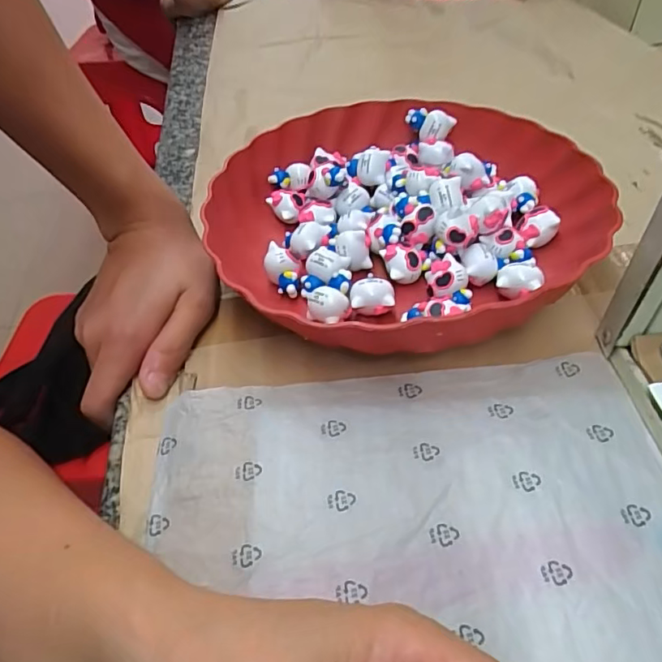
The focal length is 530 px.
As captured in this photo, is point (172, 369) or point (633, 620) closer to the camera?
point (633, 620)

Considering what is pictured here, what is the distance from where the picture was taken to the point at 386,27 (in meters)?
0.639

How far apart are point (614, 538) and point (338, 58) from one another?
22.75 inches

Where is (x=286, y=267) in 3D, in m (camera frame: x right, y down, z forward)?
(-0.027, -0.039, 0.327)

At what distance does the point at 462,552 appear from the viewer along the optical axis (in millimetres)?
221

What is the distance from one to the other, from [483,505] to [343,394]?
0.087 meters

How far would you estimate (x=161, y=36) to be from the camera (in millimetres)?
1252

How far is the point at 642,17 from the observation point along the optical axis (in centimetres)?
56.8

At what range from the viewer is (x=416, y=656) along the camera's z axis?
14.0 cm

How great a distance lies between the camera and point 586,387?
27.3cm

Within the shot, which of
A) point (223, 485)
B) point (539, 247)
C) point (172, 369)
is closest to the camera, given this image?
point (223, 485)

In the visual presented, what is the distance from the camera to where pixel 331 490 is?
0.785 feet

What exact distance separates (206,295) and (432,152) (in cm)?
20.0

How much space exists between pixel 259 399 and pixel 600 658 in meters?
0.179

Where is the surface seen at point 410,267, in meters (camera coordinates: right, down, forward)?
(0.049, -0.039, 0.324)

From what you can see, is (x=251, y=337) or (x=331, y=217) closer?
(x=251, y=337)

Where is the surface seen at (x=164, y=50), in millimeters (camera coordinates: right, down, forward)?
(-407, -683, 1298)

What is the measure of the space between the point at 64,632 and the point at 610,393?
25.5 centimetres

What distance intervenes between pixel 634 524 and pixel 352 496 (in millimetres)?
121

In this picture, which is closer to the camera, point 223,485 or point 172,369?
point 223,485

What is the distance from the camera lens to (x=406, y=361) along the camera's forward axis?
11.53 inches

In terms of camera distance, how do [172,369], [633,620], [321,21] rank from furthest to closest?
[321,21]
[172,369]
[633,620]

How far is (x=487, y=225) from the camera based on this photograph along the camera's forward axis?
330mm
